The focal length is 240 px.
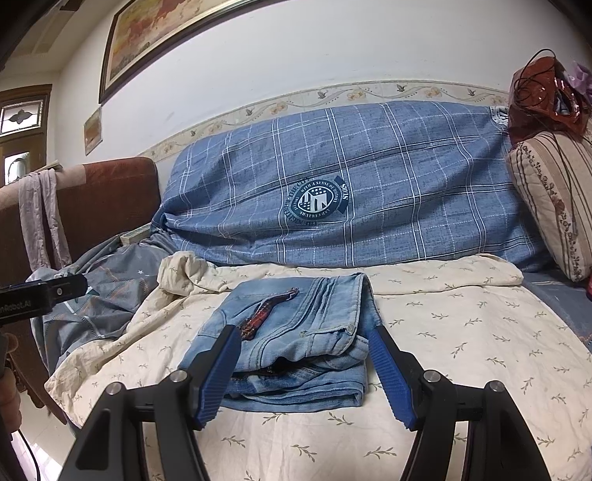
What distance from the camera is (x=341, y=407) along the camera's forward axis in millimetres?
189

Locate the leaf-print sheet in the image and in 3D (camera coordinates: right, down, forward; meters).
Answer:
[474, 359], at (0.198, 0.126, 0.185)

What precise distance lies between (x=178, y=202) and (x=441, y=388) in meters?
0.752

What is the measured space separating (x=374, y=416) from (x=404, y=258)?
35.3cm

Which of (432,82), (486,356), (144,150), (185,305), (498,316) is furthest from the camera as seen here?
(144,150)

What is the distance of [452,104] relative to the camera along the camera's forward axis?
1.601ft

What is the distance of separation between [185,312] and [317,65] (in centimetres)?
94.2

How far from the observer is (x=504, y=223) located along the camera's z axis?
392mm

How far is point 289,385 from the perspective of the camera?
0.198 meters

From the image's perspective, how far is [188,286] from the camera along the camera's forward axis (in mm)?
514

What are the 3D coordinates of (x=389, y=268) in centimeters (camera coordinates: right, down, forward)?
(19.2, 5.4, 46.3)

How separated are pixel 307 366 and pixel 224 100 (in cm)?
105.3

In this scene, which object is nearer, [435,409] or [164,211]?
[435,409]

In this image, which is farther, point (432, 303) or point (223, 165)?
point (223, 165)

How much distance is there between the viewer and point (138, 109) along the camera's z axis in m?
1.016

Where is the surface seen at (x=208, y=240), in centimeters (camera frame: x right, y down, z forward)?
(-23.8, -0.3, 62.5)

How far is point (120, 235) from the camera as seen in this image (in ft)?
2.126

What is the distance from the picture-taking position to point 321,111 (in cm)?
61.6
